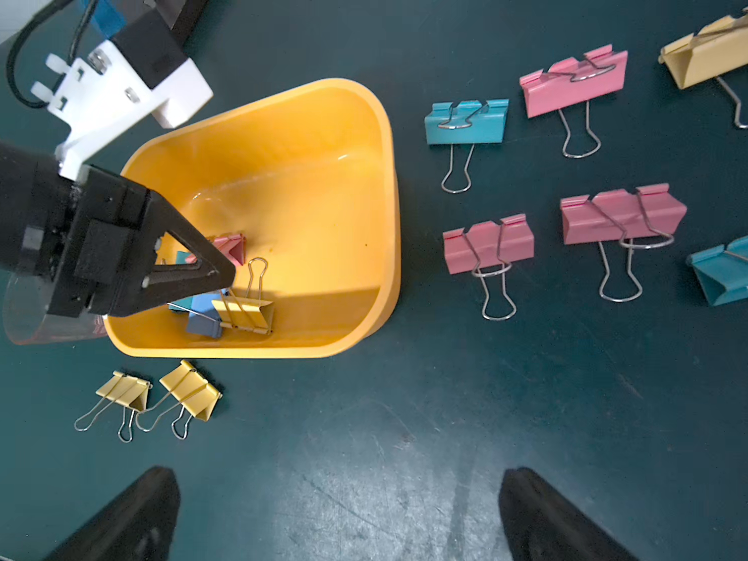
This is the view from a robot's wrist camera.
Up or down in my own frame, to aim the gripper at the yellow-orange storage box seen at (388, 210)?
Up.
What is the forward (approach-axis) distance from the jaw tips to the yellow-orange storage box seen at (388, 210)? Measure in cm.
12.7 cm.
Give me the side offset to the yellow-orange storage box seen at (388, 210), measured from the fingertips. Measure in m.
Right by 0.030 m.
